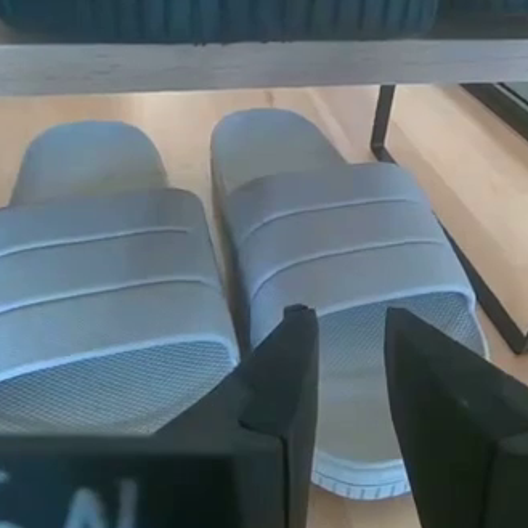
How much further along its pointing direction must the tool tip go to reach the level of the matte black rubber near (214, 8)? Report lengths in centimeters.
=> Approx. 3.6 cm
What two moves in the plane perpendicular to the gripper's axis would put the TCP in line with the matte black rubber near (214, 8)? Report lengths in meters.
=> Left by 0.030 m, up by 0.067 m
